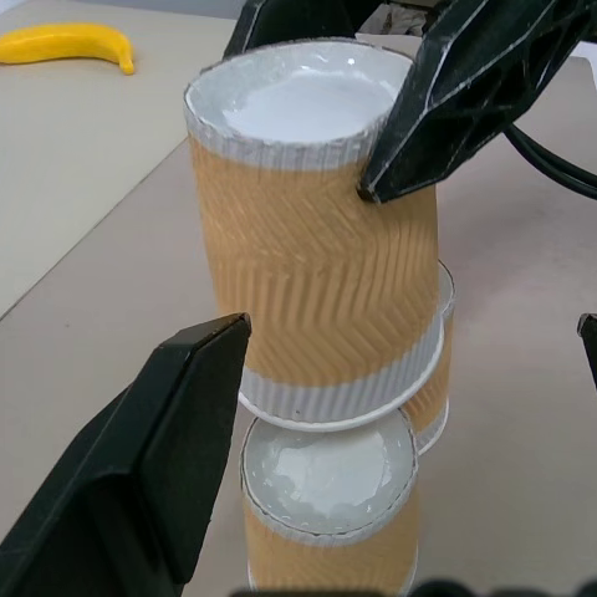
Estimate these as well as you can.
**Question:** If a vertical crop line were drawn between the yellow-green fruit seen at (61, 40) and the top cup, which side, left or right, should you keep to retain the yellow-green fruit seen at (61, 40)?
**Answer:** left

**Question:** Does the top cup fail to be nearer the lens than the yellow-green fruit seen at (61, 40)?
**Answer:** no

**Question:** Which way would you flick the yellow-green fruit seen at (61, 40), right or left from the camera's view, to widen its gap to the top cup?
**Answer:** left

